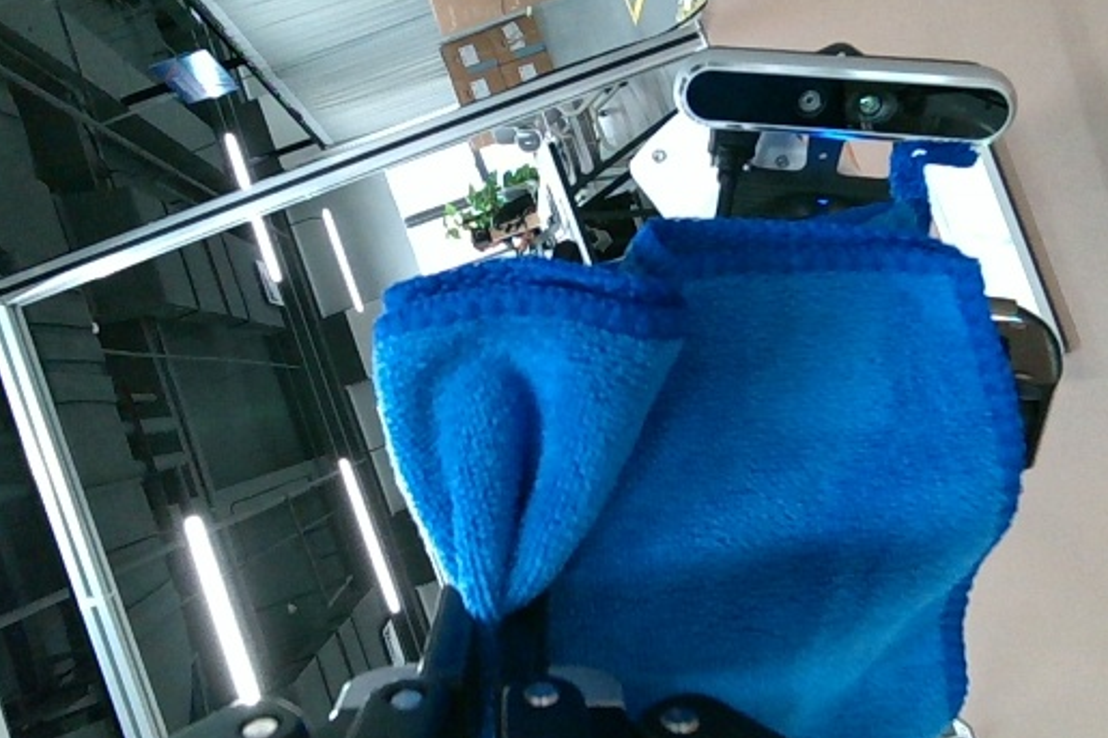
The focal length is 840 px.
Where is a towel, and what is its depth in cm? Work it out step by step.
Pixel: (739, 442)
Edge pixels: (450, 579), (1020, 429)
Apparent size = sqrt((1020 - 450)**2 + (579 - 429)**2) = 589 px
Physical size ~ 10.1 cm
Depth = focal length * physical size / apparent size = 840 * 10.1 / 589 = 14.4 cm
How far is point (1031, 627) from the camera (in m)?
0.83
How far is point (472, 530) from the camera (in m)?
0.14
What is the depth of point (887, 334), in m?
0.14
